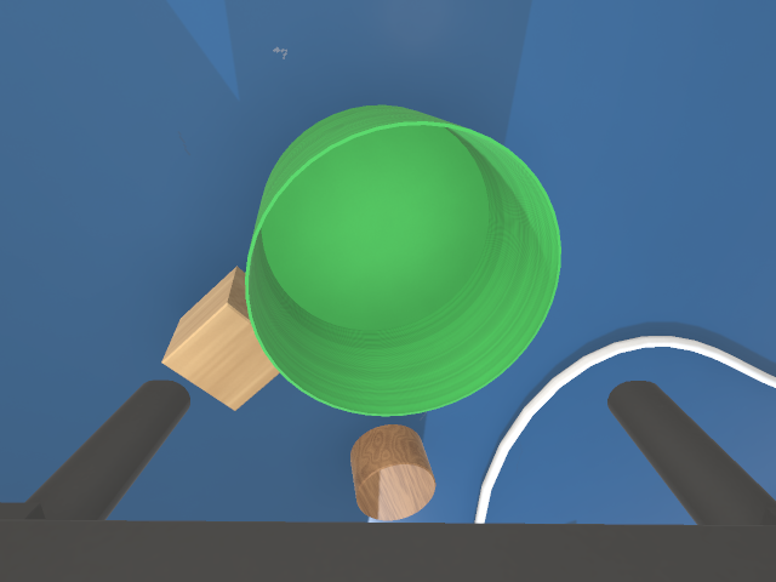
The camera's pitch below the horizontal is 62 deg.
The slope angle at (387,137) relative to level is 0 deg.
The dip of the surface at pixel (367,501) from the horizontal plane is 0 deg.
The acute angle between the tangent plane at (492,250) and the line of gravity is 0 deg.
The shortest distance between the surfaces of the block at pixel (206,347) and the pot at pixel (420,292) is 4 mm.
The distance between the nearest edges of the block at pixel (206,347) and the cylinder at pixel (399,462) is 81 mm.
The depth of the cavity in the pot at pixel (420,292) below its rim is 62 mm.
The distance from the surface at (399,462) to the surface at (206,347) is 116 mm.
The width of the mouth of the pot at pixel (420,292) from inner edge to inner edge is 104 mm.
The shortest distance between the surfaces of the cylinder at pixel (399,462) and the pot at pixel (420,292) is 63 mm.
